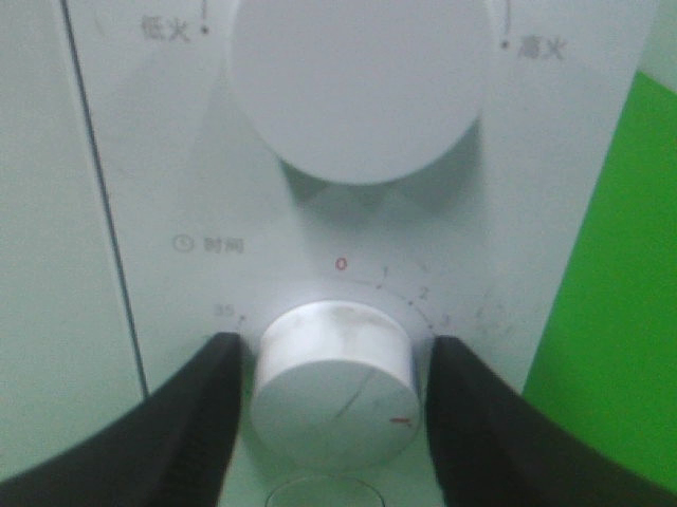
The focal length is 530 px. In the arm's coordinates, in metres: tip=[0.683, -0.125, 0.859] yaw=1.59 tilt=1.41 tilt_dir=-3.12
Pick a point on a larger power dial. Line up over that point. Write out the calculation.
Larger power dial: pixel (360, 86)
Going straight down, the gripper lands at: (340, 372)
Error right in the picture ~ 0.002 m
Error up in the picture ~ -0.015 m, ignoring height (the point only appears above the landing spot because of the viewpoint)
Picture right, in the arm's axes = (cos(yaw), sin(yaw)) = (cos(1.59), sin(1.59)) = (-0.019, 1.000)
Picture up, in the arm's axes = (-sin(yaw), cos(yaw)) = (-1.000, -0.019)
Move = error right * picture right + error up * picture up = 0.002 * (-0.019, 1.000) + (-0.015) * (-1.000, -0.019) = (0.015, 0.002) m
Goal = tip + move = (0.683, -0.125) + (0.015, 0.002) = (0.698, -0.123) m
Distance to move = sqrt(0.015**2 + 0.002**2) = 0.015 m
Lined up before moving (within 0.02 m)? 0.015 < 0.02, so yes
